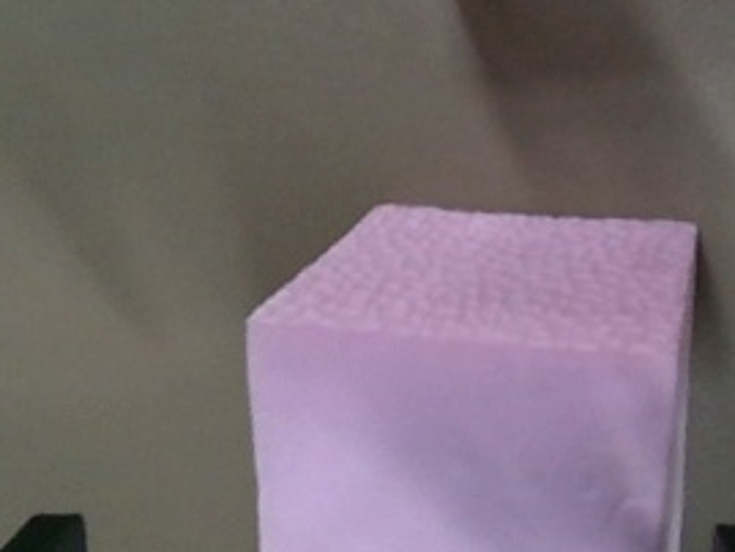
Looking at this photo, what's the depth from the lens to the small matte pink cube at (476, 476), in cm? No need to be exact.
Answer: 14 centimeters
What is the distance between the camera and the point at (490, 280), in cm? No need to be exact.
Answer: 16 centimeters
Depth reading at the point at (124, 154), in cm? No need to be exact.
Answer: 22 centimeters
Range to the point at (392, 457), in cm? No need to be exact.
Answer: 15 centimeters
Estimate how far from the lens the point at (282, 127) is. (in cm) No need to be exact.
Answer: 20 centimeters
